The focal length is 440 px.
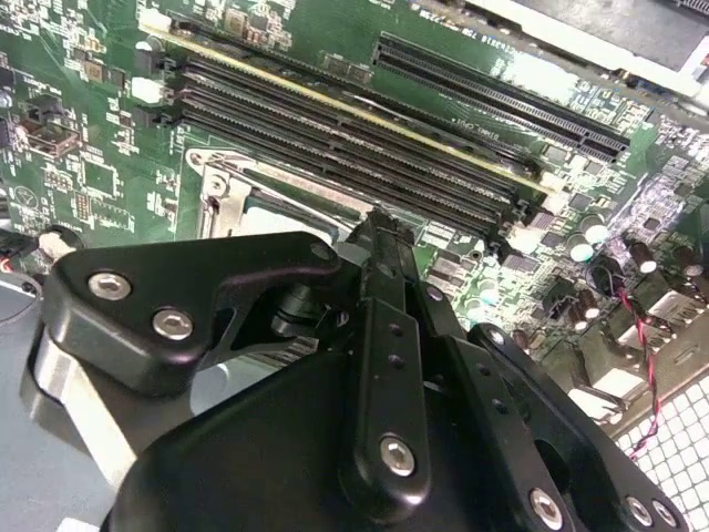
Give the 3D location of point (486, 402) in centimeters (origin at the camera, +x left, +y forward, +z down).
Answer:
(-2.5, 8.1, 2.6)

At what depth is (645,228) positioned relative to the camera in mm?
169

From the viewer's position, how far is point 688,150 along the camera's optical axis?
150 mm

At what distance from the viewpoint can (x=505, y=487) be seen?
65 mm

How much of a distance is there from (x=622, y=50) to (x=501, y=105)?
6.6 cm

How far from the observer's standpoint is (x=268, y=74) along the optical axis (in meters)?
0.127

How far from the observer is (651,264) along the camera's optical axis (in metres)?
0.164

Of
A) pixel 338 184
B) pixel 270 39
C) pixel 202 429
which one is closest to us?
pixel 202 429

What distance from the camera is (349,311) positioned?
111mm

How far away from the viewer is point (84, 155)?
196 mm

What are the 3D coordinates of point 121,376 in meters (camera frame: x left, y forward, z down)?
(0.036, 0.067, 0.017)

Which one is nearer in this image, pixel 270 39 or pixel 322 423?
pixel 322 423

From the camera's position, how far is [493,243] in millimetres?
169

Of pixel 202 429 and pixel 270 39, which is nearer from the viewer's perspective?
pixel 202 429

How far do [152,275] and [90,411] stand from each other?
0.023 m

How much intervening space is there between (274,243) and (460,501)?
65 millimetres

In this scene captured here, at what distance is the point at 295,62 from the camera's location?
15.6 centimetres

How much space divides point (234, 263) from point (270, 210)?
3.93 inches

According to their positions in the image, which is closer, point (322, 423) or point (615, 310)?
point (322, 423)

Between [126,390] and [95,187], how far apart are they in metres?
0.171

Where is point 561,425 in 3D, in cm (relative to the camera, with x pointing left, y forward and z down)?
(-4.6, 9.5, 3.5)

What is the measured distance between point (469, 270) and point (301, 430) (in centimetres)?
14.2

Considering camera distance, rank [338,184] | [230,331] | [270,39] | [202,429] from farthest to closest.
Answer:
1. [338,184]
2. [270,39]
3. [230,331]
4. [202,429]
